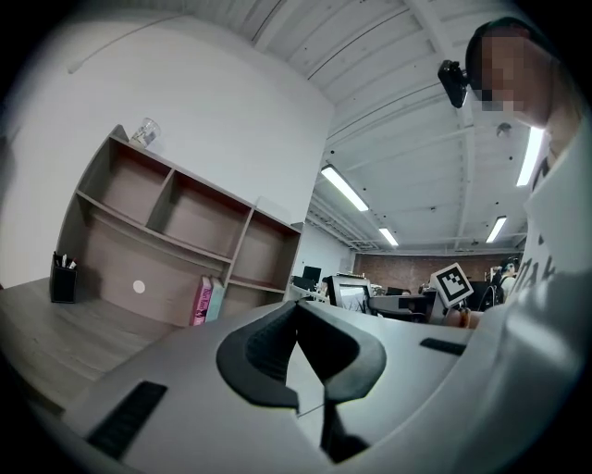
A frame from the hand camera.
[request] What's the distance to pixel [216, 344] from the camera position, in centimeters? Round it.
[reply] 5 cm
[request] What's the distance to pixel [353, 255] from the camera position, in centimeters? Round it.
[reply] 508 cm
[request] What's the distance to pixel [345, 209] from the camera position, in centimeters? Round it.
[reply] 328 cm
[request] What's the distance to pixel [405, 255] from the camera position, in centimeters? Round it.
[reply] 413 cm
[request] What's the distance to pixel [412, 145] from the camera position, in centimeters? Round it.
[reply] 133 cm
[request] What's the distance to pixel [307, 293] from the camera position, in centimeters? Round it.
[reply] 303 cm
